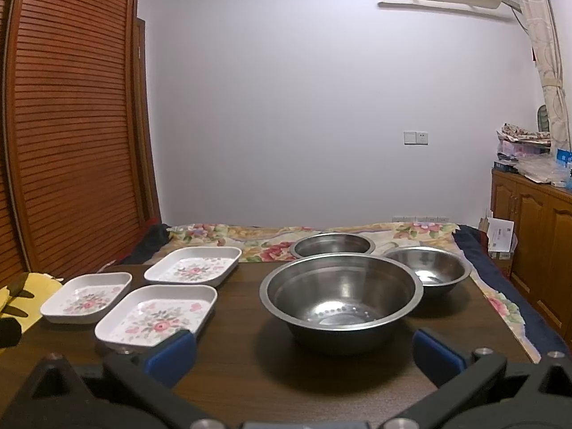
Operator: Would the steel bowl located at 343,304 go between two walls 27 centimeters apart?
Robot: yes
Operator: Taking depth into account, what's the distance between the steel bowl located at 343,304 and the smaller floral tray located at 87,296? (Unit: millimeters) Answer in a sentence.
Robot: A straight line from the steel bowl located at 343,304 to the smaller floral tray located at 87,296 would be 429 millimeters long.
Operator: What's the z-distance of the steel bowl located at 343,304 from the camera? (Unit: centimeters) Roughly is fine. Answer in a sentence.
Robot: From the viewpoint of this photo, the steel bowl located at 343,304 is 42 centimeters away.
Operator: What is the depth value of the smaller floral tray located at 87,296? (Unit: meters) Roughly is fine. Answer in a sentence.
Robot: Relative to the camera, the smaller floral tray located at 87,296 sits at a depth of 0.48 meters.
